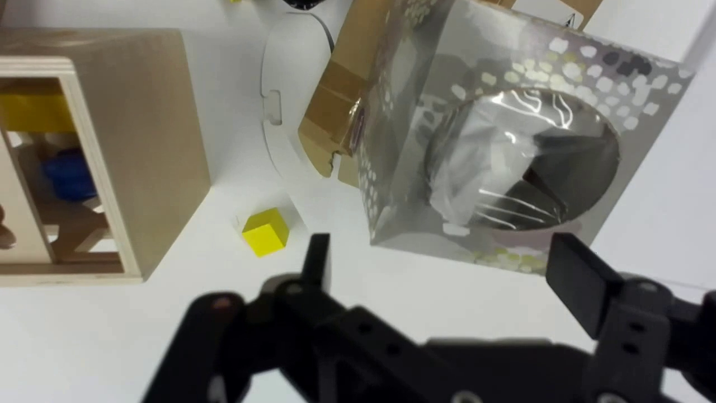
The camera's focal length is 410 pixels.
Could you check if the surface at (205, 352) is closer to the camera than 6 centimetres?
no
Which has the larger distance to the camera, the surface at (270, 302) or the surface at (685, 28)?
surface at (685, 28)
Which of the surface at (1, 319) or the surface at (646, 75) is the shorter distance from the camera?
surface at (646, 75)
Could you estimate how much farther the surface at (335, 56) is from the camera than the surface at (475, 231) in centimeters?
8.7
